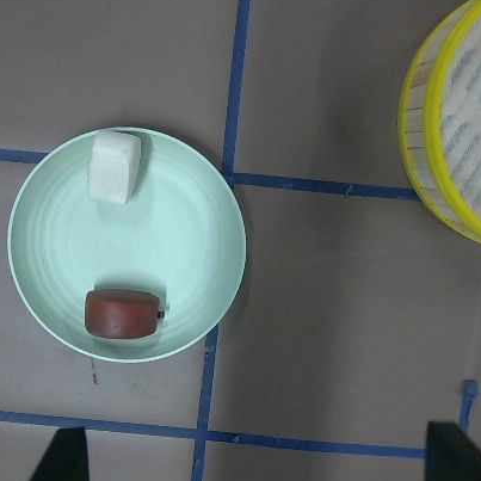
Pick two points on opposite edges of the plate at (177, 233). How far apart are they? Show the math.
True size ≈ 20.0 cm
Opposite edges: (7, 245), (246, 245)
Apparent size = 246 - 7 = 239 px
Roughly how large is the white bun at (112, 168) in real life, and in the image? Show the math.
True size ≈ 5.7 cm
Opposite edges: (106, 202), (120, 133)
Apparent size = √((120 - 106)² + (202 - 133)²) = 70 px
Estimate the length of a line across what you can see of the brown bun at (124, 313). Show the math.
True size ≈ 4.2 cm
Opposite edges: (124, 290), (124, 339)
Apparent size = 339 - 290 = 49 px
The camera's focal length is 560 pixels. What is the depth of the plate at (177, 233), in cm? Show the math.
Depth = focal length × true size / apparent size = 560 × 20.0 / 239 = 46.9 cm
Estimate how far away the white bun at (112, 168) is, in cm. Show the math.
Depth = focal length × true size / apparent size = 560 × 5.7 / 70 = 45.6 cm
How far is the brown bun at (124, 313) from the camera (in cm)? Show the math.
Depth = focal length × true size / apparent size = 560 × 4.2 / 49 = 48.0 cm
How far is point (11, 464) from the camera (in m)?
0.546
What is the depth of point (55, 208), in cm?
48.0
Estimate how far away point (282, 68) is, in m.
0.463
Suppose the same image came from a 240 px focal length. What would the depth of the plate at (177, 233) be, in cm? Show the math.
Depth = focal length × true size / apparent size = 240 × 20.0 / 239 = 20.1 cm
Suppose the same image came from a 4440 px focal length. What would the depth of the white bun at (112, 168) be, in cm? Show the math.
Depth = focal length × true size / apparent size = 4440 × 5.7 / 70 = 361.5 cm
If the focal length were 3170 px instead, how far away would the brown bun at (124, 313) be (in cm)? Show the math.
Depth = focal length × true size / apparent size = 3170 × 4.2 / 49 = 271.7 cm
